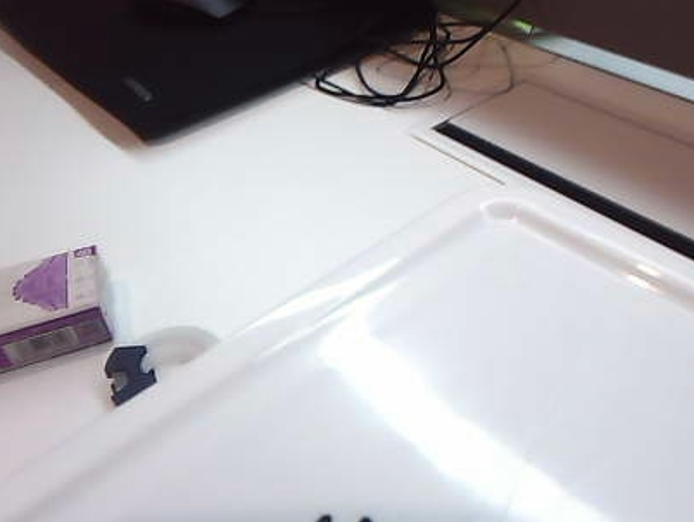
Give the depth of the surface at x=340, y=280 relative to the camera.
Close to 0.404 m.
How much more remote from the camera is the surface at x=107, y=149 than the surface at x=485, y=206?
Around 0.121 m deeper.
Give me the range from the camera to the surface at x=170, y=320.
Roughly 0.413 m.
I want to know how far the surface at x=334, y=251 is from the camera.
Its depth is about 0.436 m.
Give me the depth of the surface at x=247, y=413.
I'd say 0.327 m.
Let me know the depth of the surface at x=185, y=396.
0.339 m, roughly.
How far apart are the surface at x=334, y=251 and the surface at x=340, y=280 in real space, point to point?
~0.036 m
